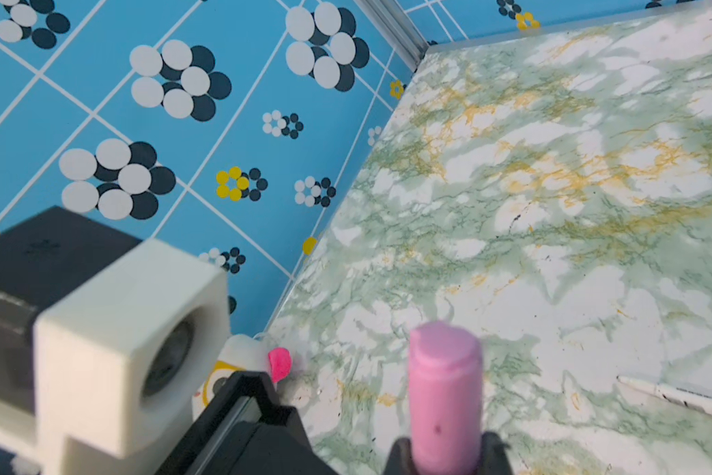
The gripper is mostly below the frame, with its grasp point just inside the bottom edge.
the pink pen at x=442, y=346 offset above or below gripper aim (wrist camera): Up: 3.1 cm
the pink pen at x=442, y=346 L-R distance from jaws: Right: 0.3 cm
